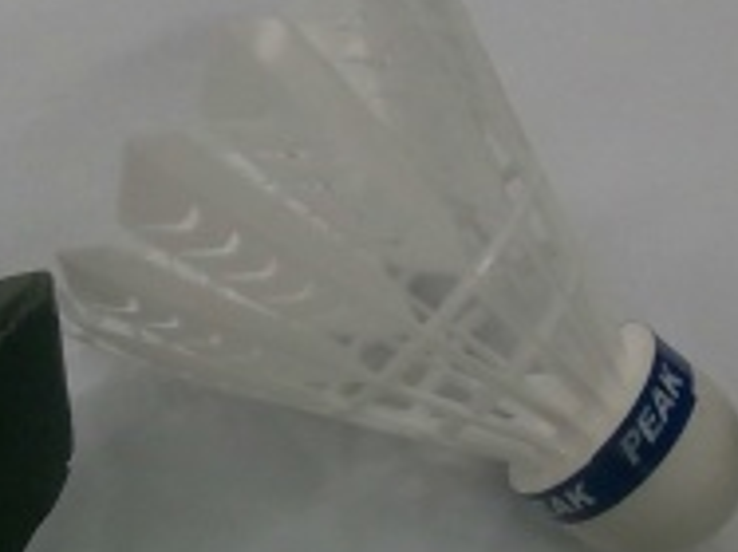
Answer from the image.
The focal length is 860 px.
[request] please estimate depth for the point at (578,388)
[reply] 9.6 centimetres.
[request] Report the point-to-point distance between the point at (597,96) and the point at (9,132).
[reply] 10.0 centimetres.
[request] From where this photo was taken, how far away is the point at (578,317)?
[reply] 9.6 centimetres.
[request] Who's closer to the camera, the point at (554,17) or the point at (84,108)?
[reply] The point at (84,108).
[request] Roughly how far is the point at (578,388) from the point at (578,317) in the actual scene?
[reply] 0.8 centimetres.
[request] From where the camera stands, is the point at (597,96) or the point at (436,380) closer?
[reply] The point at (436,380).
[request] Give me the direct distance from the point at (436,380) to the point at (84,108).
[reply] 7.7 centimetres.
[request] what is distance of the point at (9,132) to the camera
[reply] 13.0 centimetres.
